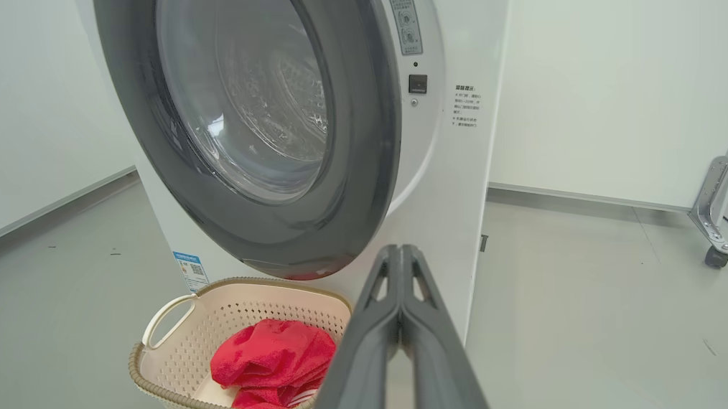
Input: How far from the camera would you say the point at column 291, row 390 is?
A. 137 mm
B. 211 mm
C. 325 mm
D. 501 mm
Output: D. 501 mm
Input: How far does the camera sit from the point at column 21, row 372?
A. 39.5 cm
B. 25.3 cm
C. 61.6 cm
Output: C. 61.6 cm
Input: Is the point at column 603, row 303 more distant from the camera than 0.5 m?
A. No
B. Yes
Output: B. Yes
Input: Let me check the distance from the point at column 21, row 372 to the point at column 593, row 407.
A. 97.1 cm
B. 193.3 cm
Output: A. 97.1 cm
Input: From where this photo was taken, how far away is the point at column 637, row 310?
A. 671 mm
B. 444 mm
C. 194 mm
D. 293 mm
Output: A. 671 mm
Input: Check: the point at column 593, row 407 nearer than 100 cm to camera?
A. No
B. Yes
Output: B. Yes
